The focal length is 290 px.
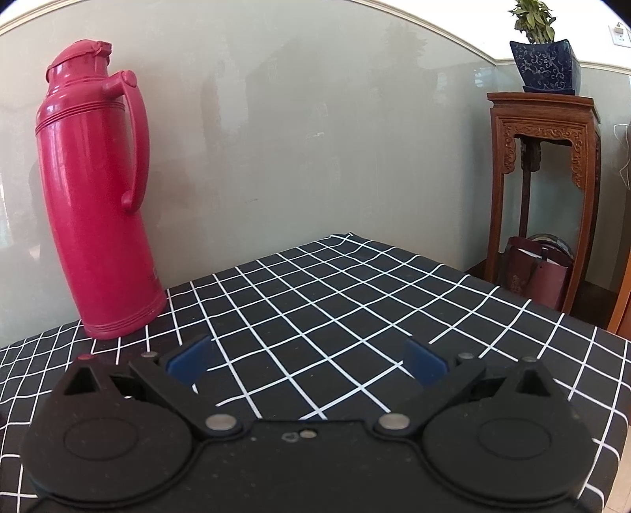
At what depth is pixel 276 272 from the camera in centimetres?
43.2

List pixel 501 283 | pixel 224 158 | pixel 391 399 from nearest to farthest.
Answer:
pixel 391 399
pixel 224 158
pixel 501 283

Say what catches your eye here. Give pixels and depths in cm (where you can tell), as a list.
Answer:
- blue plant pot [546,67]
- cloth [316,308]: 32.7 cm
- carved wooden stand [525,192]: 80.6 cm

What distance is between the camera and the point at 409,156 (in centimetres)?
63.8

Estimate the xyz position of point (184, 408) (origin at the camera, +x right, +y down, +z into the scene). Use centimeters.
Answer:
(-3.0, 3.3, 5.9)

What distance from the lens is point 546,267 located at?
1.873ft

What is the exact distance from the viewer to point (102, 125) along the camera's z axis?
239 mm

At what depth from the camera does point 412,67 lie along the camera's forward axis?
0.576m

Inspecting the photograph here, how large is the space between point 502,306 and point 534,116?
0.602 m

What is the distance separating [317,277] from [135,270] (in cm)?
24.0

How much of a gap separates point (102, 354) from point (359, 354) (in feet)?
0.930

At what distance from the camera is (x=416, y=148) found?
2.113ft

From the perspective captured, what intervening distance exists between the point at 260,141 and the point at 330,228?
0.218 metres

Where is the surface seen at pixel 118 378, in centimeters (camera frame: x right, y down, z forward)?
(-5.8, 3.3, 7.1)

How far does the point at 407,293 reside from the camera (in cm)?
33.1

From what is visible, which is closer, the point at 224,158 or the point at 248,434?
the point at 248,434

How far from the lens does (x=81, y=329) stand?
314mm

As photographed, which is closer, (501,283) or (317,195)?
(317,195)
